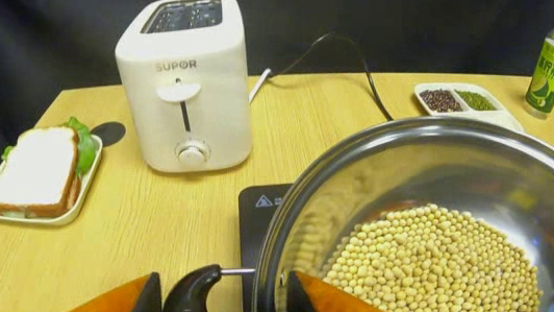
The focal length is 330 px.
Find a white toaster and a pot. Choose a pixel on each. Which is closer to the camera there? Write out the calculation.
White toaster: at (181, 60), depth ≈ 25.8 cm
Pot: at (464, 164), depth ≈ 20.5 cm
Depths: 20.5 < 25.8
Closer to the camera: pot
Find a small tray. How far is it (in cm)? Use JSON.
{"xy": [6, 216], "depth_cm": 27.6}
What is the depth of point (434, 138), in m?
0.199
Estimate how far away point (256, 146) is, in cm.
38.9
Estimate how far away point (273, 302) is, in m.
0.126
